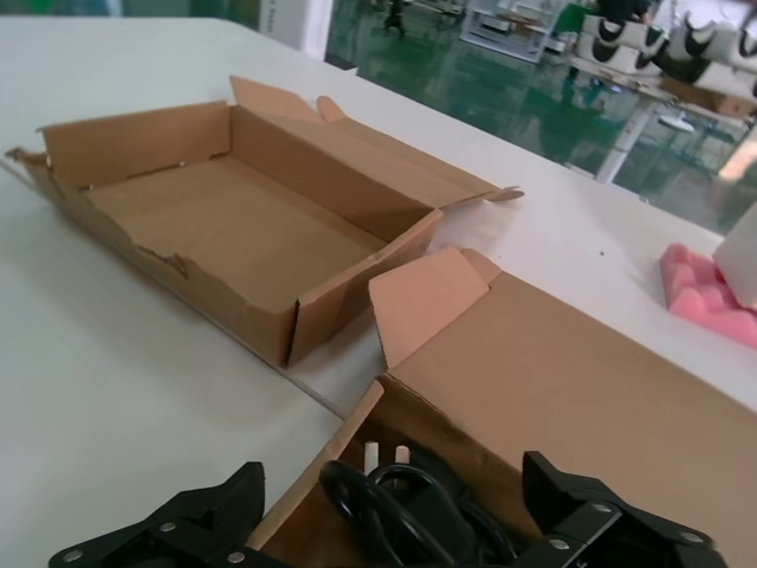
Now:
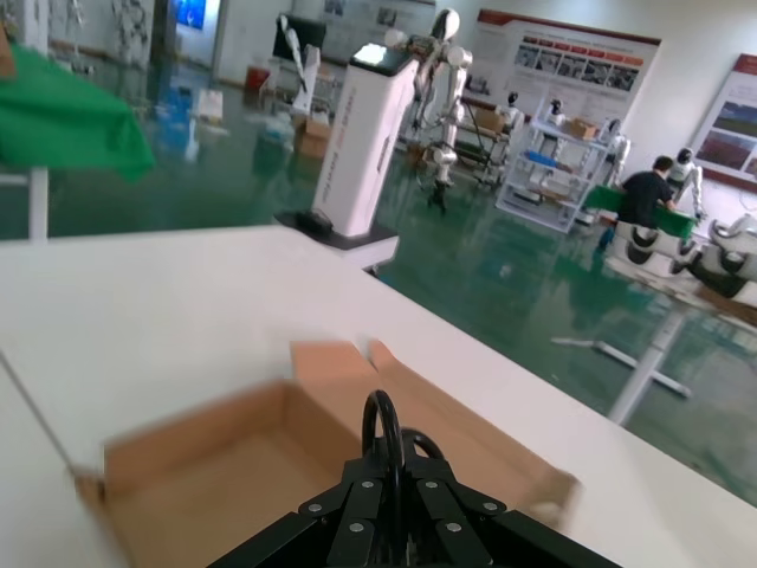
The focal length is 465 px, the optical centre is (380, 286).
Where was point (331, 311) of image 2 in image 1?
[278, 84]
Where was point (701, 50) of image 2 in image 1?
out of view
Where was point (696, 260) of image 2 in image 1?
[661, 50]
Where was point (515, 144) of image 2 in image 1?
out of view
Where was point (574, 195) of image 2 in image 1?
[544, 20]
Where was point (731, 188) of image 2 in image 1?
[711, 1]
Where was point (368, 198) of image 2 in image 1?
[318, 23]
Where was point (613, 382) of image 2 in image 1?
hidden
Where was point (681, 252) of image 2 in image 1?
[648, 43]
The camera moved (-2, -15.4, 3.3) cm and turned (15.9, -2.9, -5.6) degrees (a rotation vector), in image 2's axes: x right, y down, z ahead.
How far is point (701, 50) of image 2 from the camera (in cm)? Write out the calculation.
In image 1: out of view, so can't triangulate
Depth by eye ~ 482.5 cm
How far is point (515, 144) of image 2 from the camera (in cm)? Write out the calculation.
In image 1: out of view, so can't triangulate
Depth by eye ~ 569.6 cm
